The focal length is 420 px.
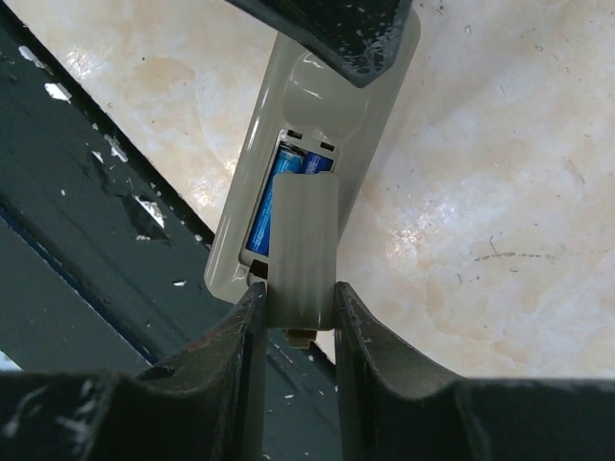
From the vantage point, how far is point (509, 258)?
0.597ft

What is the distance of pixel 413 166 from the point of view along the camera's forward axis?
0.571 feet

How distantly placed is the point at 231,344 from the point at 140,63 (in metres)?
0.134

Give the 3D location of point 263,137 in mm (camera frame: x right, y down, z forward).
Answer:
(-16, -34, 154)

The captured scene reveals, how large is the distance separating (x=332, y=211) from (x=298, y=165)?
25 millimetres

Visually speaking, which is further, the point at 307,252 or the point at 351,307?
the point at 307,252

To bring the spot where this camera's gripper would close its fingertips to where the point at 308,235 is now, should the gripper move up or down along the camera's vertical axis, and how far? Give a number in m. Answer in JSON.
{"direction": "up", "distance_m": 0.020}

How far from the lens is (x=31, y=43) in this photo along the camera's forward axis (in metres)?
0.171

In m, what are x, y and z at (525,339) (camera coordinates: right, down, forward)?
(0.102, 0.051, 0.192)

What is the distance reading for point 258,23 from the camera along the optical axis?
6.45 inches

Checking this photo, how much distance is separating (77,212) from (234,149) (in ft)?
0.255

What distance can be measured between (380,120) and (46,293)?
0.169 meters

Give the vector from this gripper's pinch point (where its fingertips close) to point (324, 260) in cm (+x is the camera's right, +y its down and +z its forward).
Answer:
(0.7, -1.1, -0.6)

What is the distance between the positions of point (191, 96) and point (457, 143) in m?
0.112

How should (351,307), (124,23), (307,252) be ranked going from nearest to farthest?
(351,307) < (307,252) < (124,23)

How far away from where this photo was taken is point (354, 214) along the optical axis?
18.1cm

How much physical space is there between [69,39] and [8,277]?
0.110 metres

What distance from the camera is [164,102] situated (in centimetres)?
17.4

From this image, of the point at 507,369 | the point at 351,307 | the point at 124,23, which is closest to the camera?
the point at 351,307

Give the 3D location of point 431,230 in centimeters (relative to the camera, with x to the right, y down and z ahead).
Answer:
(5.4, 0.0, 18.1)

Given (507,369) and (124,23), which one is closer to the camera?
(124,23)

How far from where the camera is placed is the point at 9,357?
0.668 ft

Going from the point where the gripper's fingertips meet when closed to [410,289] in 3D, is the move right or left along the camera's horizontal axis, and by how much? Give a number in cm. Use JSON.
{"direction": "right", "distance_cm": 4.8}

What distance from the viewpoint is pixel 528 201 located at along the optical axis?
175 millimetres

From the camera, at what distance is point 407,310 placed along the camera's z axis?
192mm

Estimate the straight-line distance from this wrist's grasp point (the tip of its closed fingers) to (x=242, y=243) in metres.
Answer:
0.035
